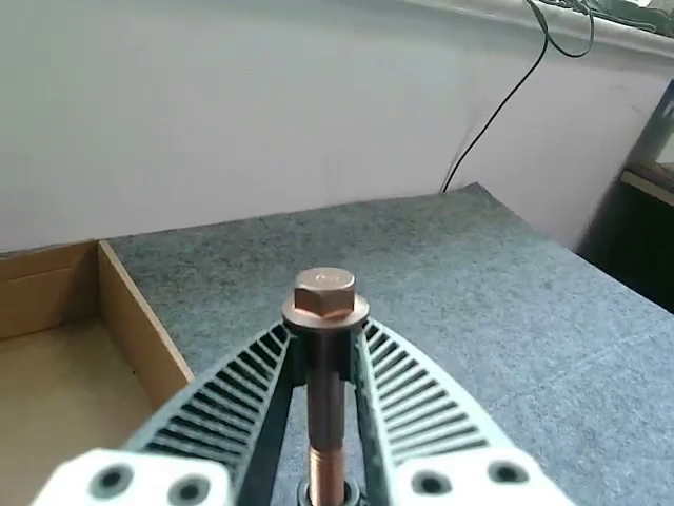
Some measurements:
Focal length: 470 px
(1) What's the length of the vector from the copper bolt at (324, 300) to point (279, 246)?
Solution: 0.373 m.
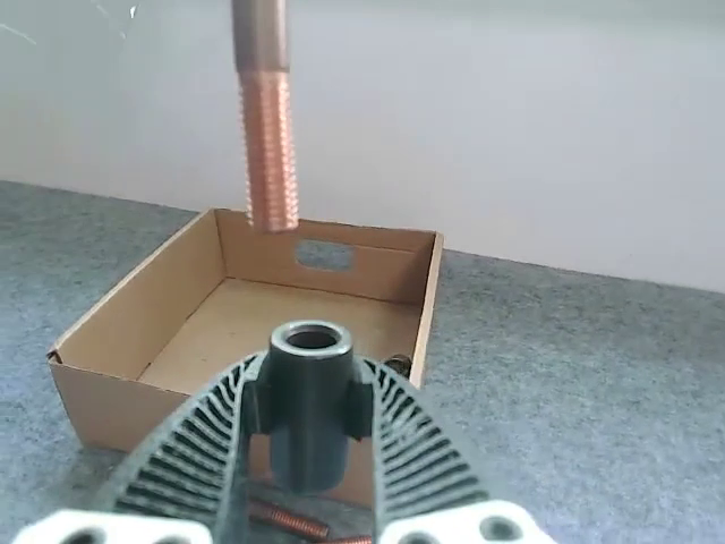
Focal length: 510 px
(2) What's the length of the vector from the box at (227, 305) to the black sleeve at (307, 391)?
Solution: 0.307 m.
